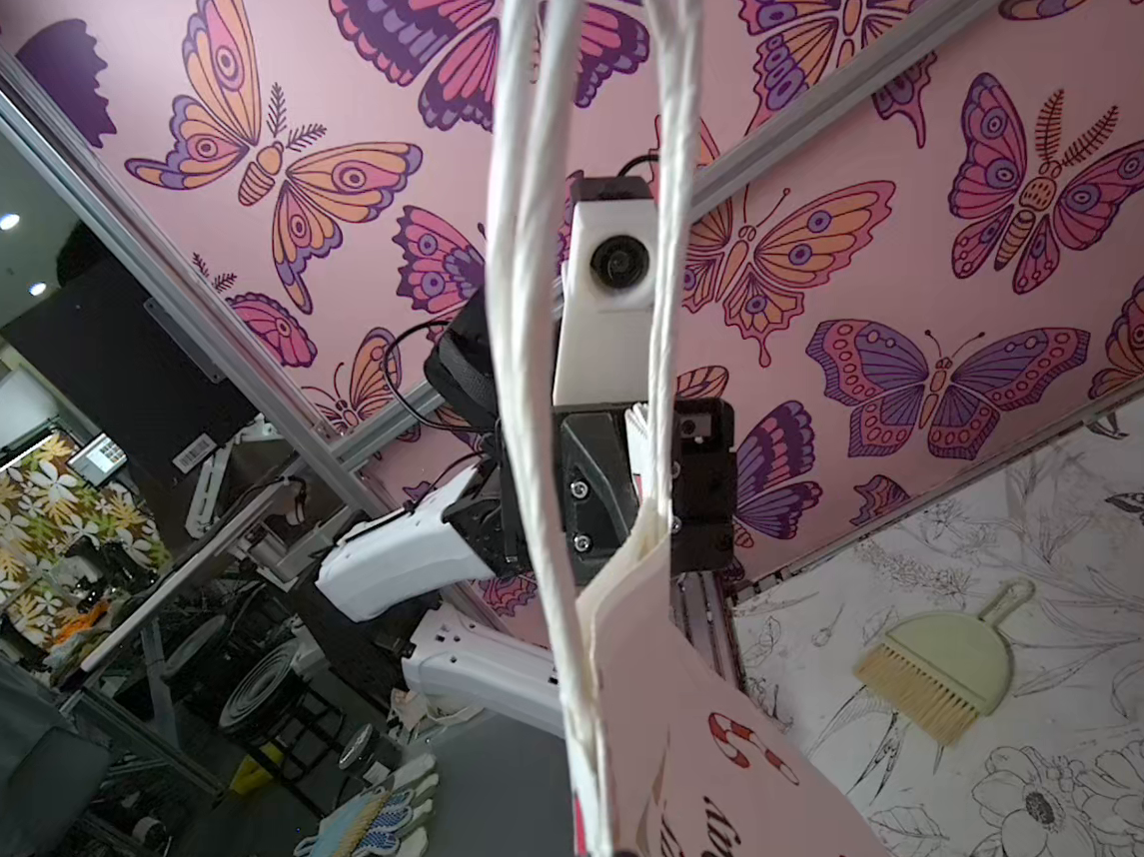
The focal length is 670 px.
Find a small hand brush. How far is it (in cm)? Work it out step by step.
Location: (936, 666)
Opposite edges: (901, 712), (1027, 580)
Apparent size = √((1027 − 901)² + (712 − 580)²) = 182 px
Real size ≈ 16.0 cm
Depth = focal length × real size ÷ apparent size = 670 × 16.0 ÷ 182 = 58.9 cm
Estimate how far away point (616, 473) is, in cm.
24.7
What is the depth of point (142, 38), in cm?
59.7
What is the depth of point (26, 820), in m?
2.105
